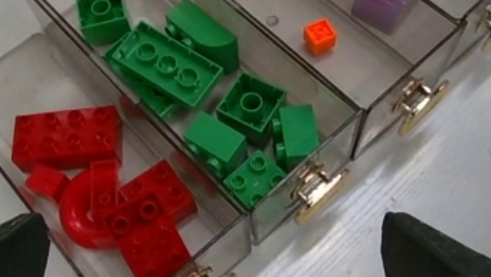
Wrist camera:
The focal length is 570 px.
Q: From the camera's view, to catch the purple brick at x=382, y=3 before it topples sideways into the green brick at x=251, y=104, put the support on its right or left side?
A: left
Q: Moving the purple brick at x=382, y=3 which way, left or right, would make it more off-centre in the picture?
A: right
